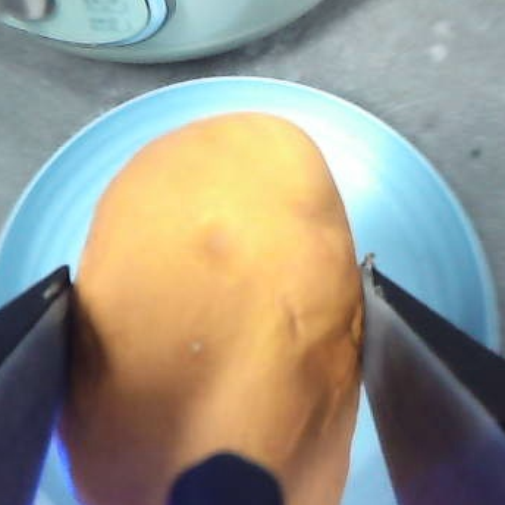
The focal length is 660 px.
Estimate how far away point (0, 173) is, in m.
0.320
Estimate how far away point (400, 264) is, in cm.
28.2
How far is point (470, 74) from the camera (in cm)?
32.2
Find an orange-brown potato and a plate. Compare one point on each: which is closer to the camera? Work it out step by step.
Orange-brown potato: pixel (219, 284), depth ≈ 10.4 cm
Plate: pixel (407, 218), depth ≈ 28.6 cm
Comparison: 10.4 < 28.6
Answer: orange-brown potato
